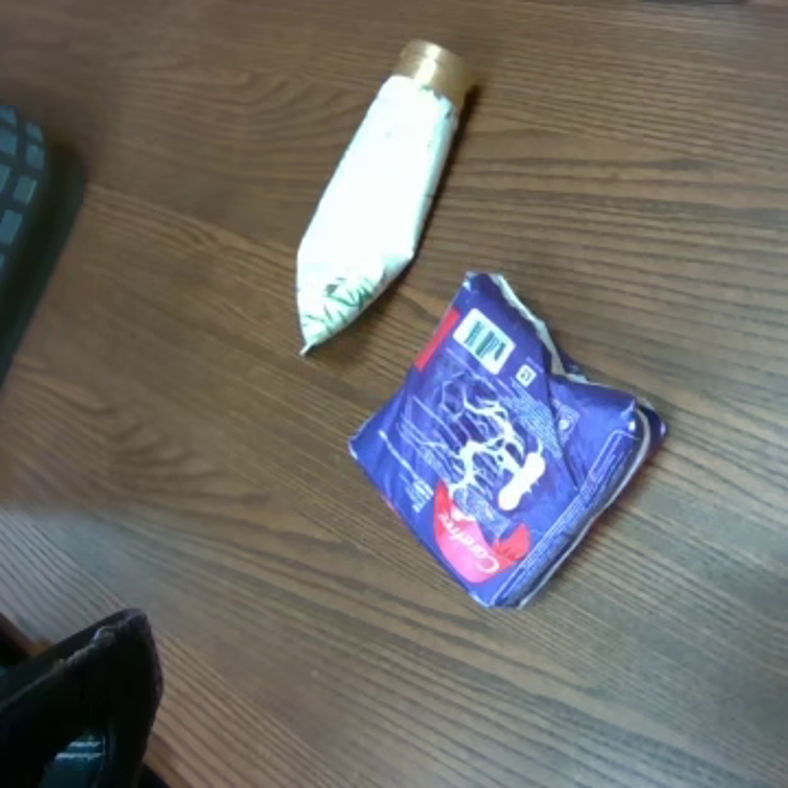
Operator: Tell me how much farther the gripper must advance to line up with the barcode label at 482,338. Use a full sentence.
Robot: Counting only the direction the gripper points, the barcode label at 482,338 is ahead of the jaw tips by 26.6 cm.
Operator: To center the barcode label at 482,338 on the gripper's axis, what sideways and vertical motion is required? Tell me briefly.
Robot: Shift 0.9 cm left and 5.4 cm down.
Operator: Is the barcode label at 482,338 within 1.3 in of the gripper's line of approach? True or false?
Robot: false
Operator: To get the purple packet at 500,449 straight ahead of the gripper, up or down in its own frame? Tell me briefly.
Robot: Shift down.
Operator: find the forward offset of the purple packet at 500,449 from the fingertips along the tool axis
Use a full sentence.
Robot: Along where the gripper points, the separation between its tips and the purple packet at 500,449 is 22.9 cm.
